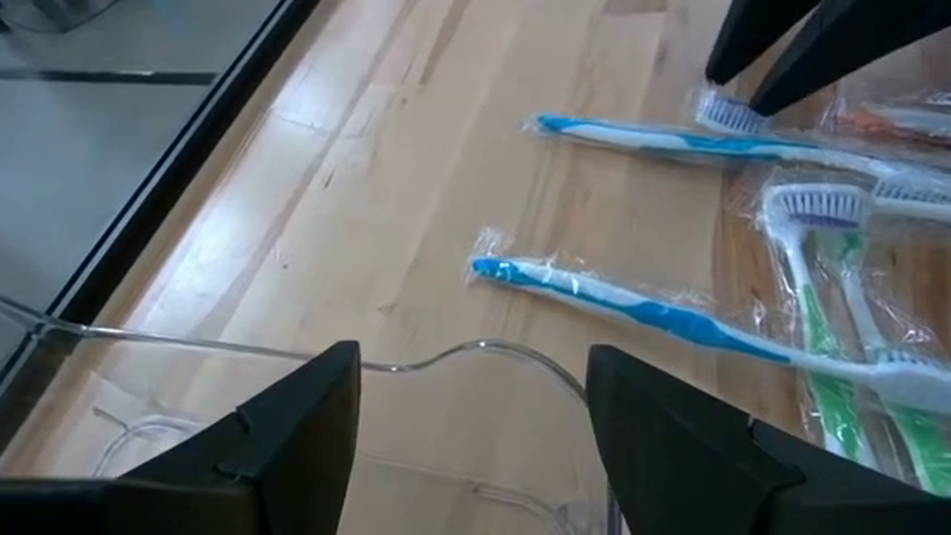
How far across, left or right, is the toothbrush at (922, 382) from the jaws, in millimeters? 140 millimeters to the right.
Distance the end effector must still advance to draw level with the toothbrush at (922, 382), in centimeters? 4.9 centimeters.
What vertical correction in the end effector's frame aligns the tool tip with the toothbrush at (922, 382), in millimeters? 30 millimeters down.
